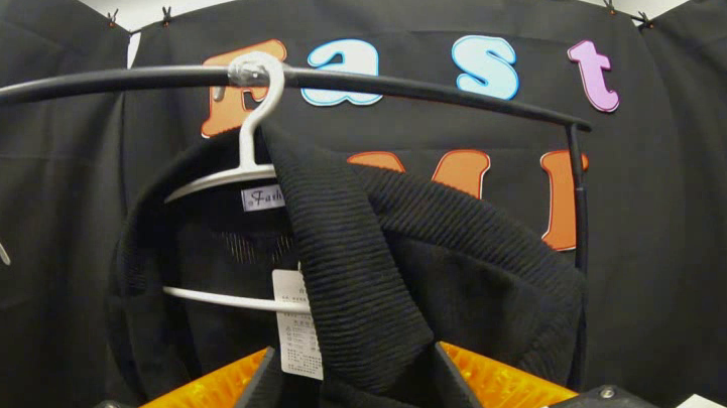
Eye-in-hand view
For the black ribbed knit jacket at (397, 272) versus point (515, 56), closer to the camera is the black ribbed knit jacket at (397, 272).
